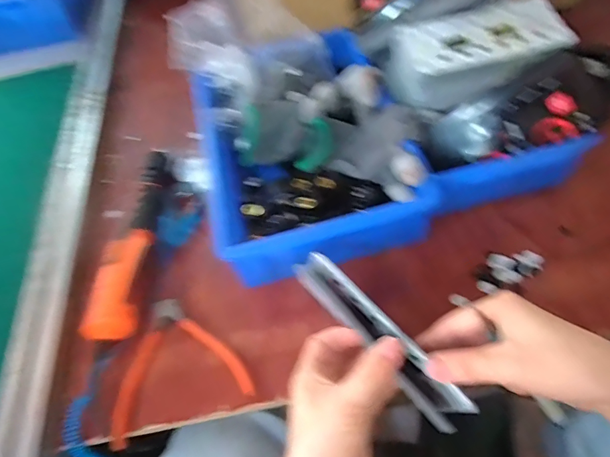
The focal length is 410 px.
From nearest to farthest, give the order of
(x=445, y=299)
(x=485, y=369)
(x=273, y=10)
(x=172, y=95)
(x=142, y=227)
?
(x=485, y=369), (x=445, y=299), (x=142, y=227), (x=273, y=10), (x=172, y=95)

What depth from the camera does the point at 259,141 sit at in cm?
46.8

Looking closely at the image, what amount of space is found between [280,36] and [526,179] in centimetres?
33.2

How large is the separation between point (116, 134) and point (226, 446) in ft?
1.45

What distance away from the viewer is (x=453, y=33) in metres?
0.41

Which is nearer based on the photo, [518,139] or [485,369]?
[485,369]

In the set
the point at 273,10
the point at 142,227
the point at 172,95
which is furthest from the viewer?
the point at 172,95

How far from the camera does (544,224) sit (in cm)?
41.8

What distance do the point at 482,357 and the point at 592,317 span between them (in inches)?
7.12

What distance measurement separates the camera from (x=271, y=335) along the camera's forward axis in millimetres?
394

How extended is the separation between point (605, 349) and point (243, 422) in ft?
1.02

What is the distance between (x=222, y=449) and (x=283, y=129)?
33.0cm

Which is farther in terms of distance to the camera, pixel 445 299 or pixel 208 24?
pixel 208 24

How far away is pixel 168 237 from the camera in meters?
0.45

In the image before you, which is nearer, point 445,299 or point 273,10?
point 445,299

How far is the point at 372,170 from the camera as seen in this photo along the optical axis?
0.41 meters

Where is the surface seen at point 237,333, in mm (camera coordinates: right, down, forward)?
(-66, 102, 399)

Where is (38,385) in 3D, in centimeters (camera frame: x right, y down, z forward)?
(-23.8, 14.0, 37.1)

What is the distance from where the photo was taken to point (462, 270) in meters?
0.41

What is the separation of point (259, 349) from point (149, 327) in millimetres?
112

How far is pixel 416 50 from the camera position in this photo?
1.308 feet

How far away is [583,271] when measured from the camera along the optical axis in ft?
1.30

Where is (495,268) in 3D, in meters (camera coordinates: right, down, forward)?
(0.188, 0.040, 0.400)
